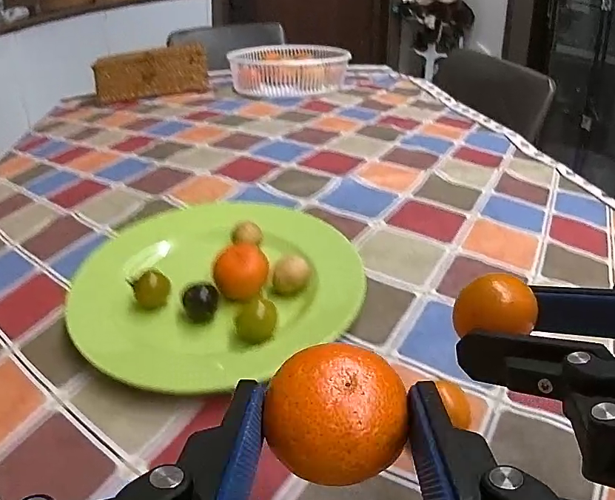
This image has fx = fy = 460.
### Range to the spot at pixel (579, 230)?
42.5 centimetres

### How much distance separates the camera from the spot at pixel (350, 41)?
236.9 centimetres

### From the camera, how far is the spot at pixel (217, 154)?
59.0 centimetres

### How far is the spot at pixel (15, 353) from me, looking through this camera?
27.8 centimetres

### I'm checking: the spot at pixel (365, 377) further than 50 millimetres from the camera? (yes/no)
yes

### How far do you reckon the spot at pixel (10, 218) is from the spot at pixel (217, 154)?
28.2 centimetres

